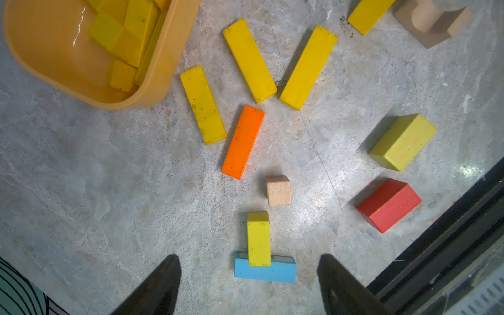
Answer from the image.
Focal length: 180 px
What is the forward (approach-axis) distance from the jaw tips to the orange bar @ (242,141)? about 15.2 centimetres
